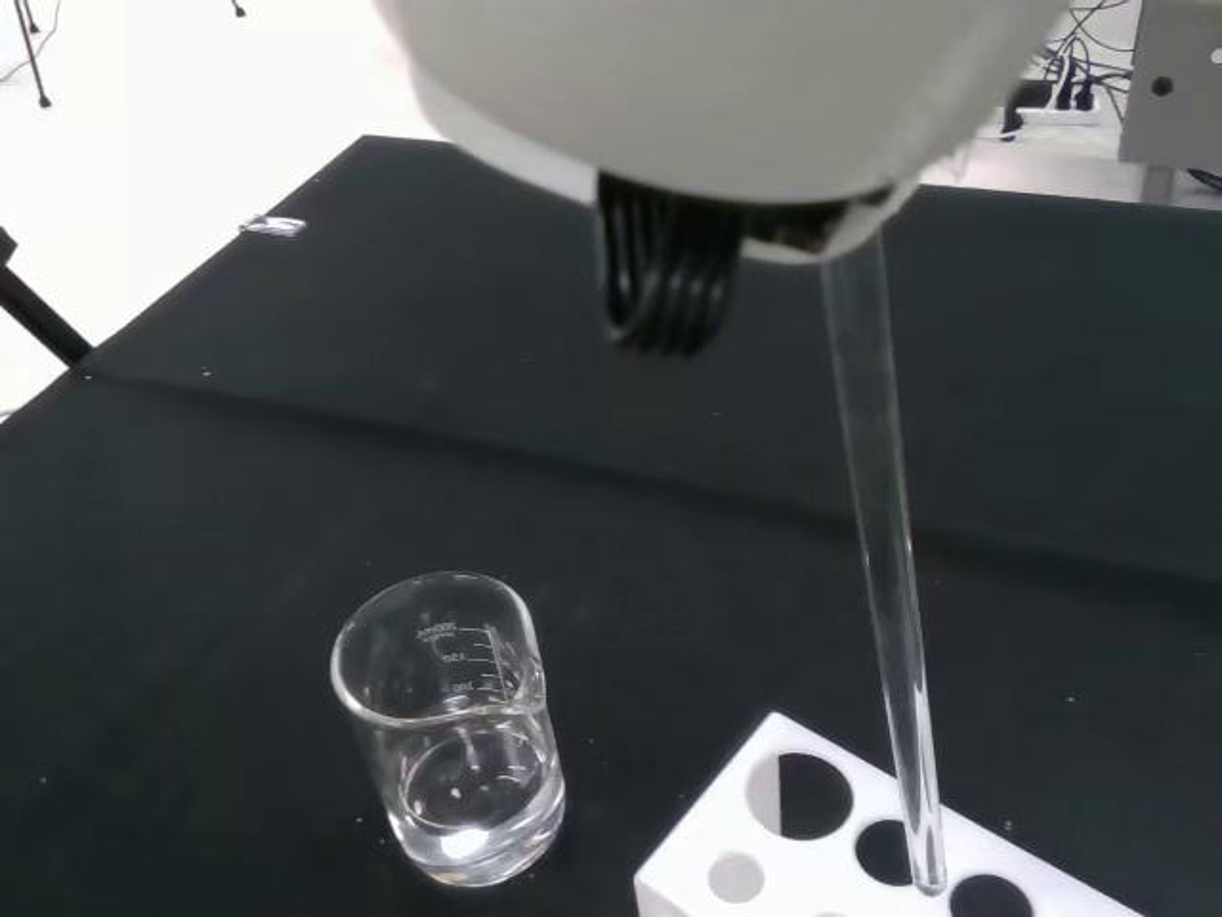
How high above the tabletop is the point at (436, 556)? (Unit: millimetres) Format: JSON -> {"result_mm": 0}
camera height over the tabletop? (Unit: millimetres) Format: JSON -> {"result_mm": 387}
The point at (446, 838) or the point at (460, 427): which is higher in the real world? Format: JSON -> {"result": "point at (446, 838)"}
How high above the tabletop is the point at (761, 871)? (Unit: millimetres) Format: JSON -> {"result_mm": 88}
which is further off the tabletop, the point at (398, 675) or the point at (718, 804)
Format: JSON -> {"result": "point at (718, 804)"}
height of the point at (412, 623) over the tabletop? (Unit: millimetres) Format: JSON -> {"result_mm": 81}
